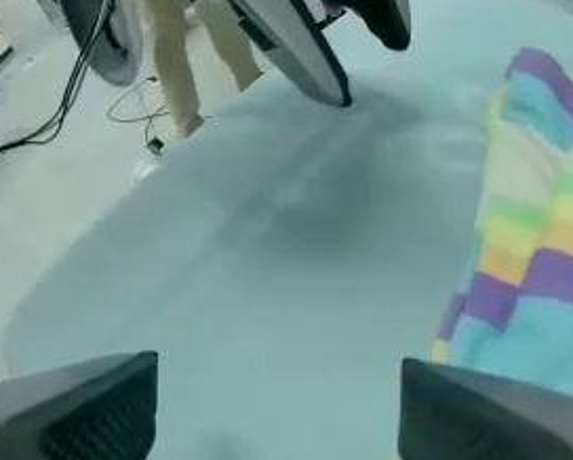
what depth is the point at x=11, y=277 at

110 cm.

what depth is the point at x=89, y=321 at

18 cm.

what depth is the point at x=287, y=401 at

14 cm.

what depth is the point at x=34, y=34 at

311 cm.

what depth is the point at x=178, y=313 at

17 cm.

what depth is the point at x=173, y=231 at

20 cm.

